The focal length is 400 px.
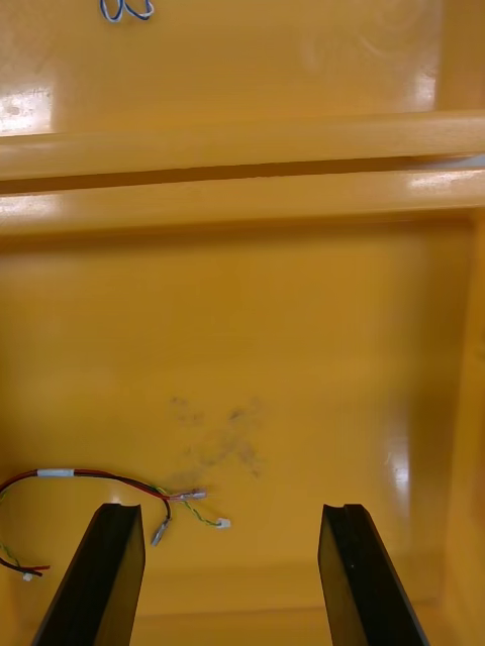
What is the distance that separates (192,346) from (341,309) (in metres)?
0.088

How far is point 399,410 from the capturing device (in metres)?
0.244

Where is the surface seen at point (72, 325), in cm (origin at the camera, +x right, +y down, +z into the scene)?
(-9.2, 0.2, 22.6)

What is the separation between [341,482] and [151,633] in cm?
16.8

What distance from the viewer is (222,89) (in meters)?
0.197

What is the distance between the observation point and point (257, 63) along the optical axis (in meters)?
0.195

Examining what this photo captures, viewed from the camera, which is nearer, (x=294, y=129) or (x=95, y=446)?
(x=294, y=129)

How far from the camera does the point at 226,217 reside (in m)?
0.152

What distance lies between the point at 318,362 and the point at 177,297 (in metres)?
0.091

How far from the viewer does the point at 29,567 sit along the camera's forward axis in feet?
0.871

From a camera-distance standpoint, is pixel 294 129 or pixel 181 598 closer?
pixel 294 129

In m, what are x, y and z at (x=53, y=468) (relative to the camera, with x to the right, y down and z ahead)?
(-0.113, 0.091, 0.247)

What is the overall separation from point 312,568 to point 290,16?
1.075 ft

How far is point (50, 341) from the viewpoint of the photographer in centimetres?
22.8

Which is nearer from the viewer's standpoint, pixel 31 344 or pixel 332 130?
pixel 332 130

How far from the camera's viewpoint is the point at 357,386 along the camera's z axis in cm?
23.9

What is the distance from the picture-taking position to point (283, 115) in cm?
20.1
